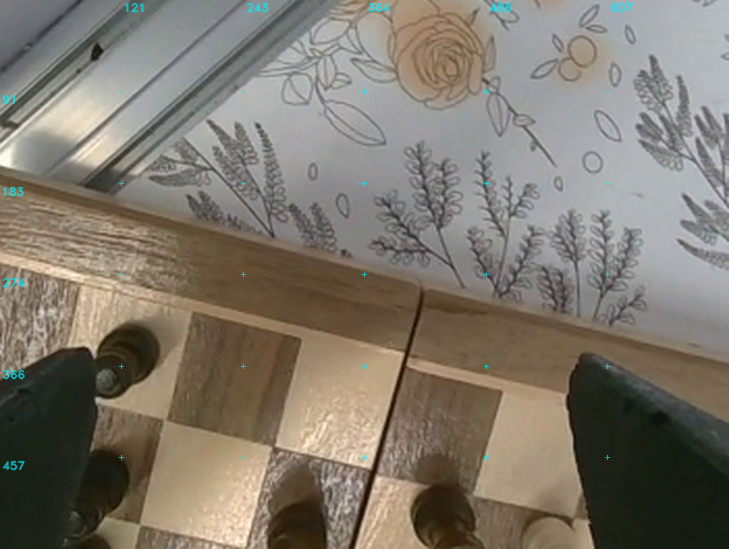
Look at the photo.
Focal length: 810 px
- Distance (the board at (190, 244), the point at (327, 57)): 6.8 cm
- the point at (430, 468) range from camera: 22.2 cm
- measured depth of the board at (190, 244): 20.9 cm
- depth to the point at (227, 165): 23.2 cm
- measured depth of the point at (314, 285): 21.3 cm
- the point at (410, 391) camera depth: 21.9 cm
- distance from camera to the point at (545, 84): 23.6 cm
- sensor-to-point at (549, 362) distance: 22.1 cm
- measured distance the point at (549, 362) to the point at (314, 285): 6.7 cm
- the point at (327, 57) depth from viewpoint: 23.0 cm
